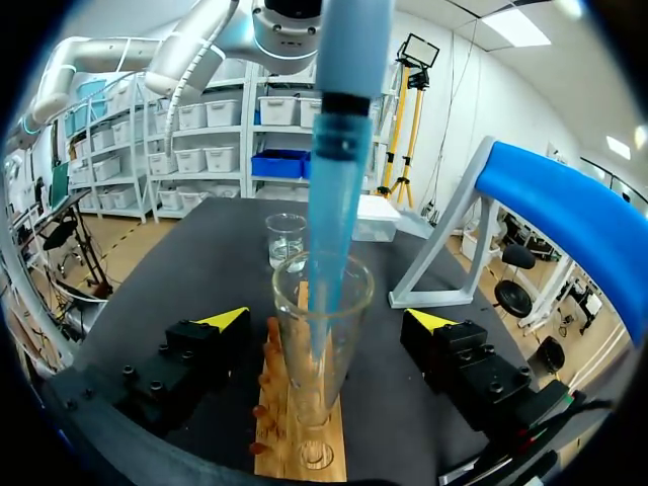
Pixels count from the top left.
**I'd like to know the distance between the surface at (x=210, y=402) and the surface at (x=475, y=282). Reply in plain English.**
410 millimeters

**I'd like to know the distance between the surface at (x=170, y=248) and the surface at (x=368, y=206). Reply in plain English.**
450 millimeters

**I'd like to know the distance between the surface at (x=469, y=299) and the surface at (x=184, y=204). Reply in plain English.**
2246 millimeters

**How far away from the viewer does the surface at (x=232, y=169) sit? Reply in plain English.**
Around 1731 millimeters.

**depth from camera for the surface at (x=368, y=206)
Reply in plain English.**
Roughly 485 millimeters from the viewpoint.

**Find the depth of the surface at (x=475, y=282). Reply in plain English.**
About 292 millimeters from the camera.

